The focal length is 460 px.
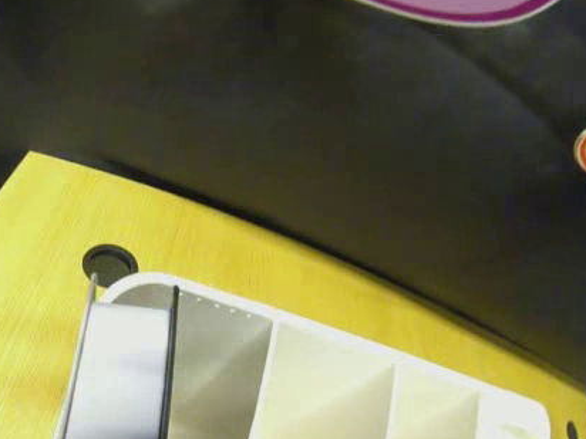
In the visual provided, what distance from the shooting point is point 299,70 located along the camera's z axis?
0.320 m

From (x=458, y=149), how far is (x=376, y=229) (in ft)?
0.462

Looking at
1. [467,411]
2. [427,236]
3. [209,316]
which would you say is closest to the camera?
[209,316]

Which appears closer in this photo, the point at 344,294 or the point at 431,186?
the point at 431,186

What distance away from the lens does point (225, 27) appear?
0.962ft

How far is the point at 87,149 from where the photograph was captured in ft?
1.344

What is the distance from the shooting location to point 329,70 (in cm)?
31.8

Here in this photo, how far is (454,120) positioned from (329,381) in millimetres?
239

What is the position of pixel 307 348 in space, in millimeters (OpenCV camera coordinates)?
(9, 70, 217)

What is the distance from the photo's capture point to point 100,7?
27.4cm

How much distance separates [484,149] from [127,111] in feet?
0.966

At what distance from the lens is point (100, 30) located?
0.291m

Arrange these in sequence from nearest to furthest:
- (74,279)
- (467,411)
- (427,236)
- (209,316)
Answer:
(209,316)
(467,411)
(74,279)
(427,236)

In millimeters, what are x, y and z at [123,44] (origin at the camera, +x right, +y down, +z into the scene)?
(-109, -154, 304)

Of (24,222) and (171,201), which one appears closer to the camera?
(24,222)

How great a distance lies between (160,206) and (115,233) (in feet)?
0.219

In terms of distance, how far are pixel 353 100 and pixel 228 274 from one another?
0.231 metres

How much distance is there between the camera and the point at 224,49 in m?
0.308

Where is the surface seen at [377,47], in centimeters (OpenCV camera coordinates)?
(6.8, -13.6, 29.5)

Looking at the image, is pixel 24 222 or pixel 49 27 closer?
pixel 49 27

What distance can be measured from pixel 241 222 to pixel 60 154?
0.692ft

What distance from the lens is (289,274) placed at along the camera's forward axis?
0.493 metres

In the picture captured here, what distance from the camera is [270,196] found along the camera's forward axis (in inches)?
17.45
